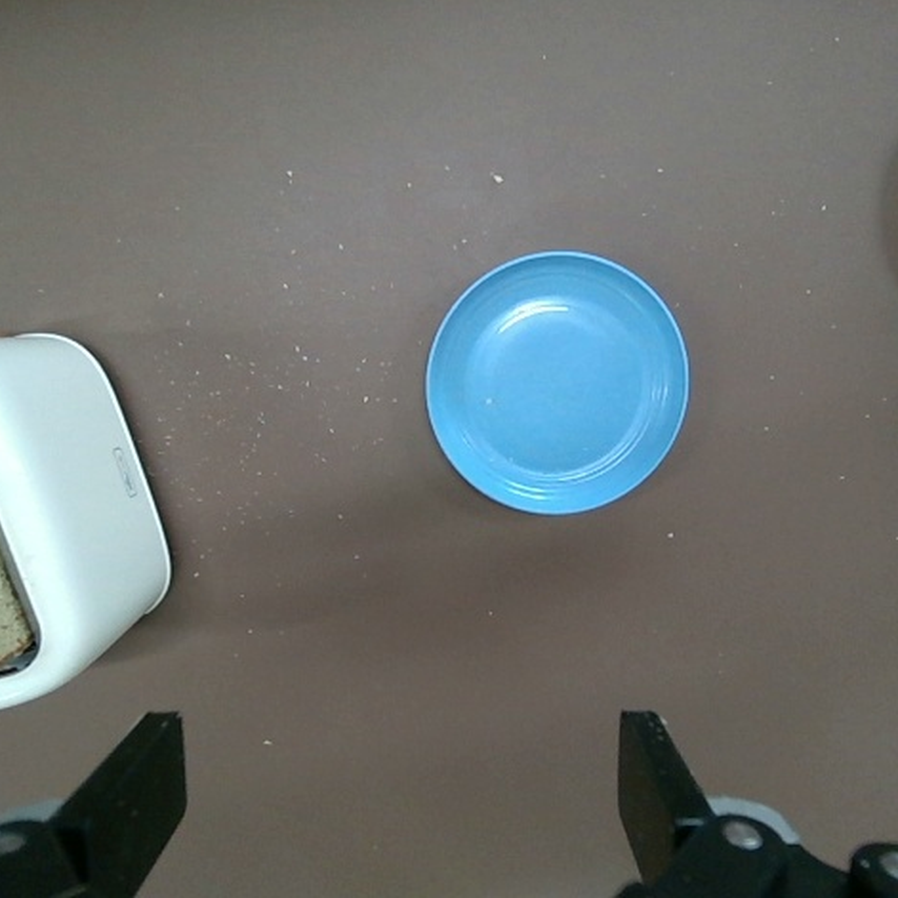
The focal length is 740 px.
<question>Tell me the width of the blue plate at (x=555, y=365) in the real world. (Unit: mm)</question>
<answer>196 mm, roughly.</answer>
